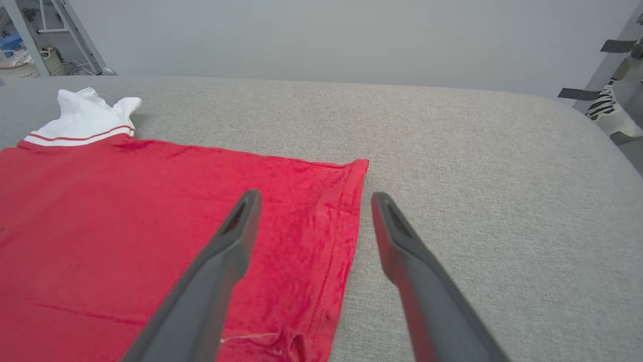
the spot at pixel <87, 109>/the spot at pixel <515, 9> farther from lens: The spot at pixel <515, 9>.
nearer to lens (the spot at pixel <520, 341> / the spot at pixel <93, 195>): The spot at pixel <520, 341>.
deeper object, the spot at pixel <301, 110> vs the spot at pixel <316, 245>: The spot at pixel <301, 110>.
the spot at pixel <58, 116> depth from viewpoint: 37.4 cm.
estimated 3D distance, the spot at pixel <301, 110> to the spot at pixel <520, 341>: 31.1 cm.
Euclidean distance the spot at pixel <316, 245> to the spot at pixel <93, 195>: 23.7 cm.
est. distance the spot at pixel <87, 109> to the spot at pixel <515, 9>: 66.7 cm.
